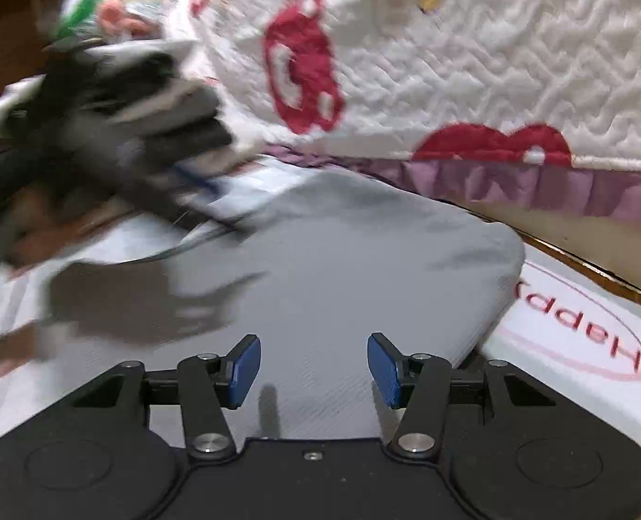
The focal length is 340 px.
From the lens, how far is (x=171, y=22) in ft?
2.396

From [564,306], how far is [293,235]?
0.238 m

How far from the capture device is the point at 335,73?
1.406 feet

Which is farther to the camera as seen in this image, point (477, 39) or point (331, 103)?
point (331, 103)

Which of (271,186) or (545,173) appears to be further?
(271,186)

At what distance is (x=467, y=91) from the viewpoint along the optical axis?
0.981 ft

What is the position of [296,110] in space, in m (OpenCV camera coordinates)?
(-0.038, -0.246, 0.534)

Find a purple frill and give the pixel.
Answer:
(550, 191)

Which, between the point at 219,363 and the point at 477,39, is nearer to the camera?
the point at 219,363

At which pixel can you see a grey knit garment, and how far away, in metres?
(340,275), 0.240 metres

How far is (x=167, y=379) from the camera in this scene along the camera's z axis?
0.085m

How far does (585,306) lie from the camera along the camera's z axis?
0.209 m

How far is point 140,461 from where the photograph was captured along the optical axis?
0.152ft

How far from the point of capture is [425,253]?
24.2 cm

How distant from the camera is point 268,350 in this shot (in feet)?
0.599

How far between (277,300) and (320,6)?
0.415m

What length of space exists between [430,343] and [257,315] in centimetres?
10.5

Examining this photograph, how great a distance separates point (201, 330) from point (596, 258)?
1.129ft

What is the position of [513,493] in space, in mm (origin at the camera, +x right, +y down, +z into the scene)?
(31, 37, 40)
